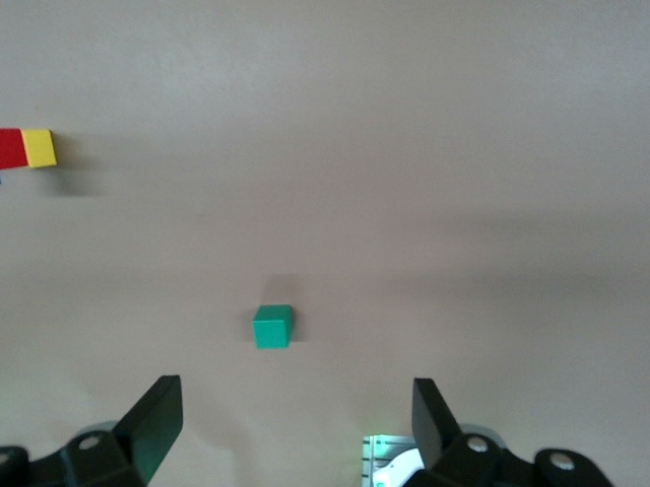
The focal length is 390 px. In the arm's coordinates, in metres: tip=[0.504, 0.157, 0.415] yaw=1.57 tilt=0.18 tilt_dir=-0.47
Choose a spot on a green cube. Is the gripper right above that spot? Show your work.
Green cube: at (274, 320)
Where the gripper would land: (341, 205)
Offset right in the picture ≈ -0.098 m
Offset up in the picture ≈ -0.165 m
Picture right, in the arm's axes = (cos(yaw), sin(yaw)) = (cos(1.57), sin(1.57)) = (0.001, 1.000)
Picture up, in the arm's axes = (-sin(yaw), cos(yaw)) = (-1.000, 0.001)
Move = offset right × picture right + offset up × picture up = -0.098 × (0.001, 1.000) + (-0.165) × (-1.000, 0.001) = (0.165, -0.098) m
New position = tip + move = (0.504, 0.157) + (0.165, -0.098) = (0.669, 0.059) m
Distance to move = √(0.165² + (-0.098)²) = 0.192 m
Lined up (within 0.02 m)? 0.192 ≥ 0.02, so no
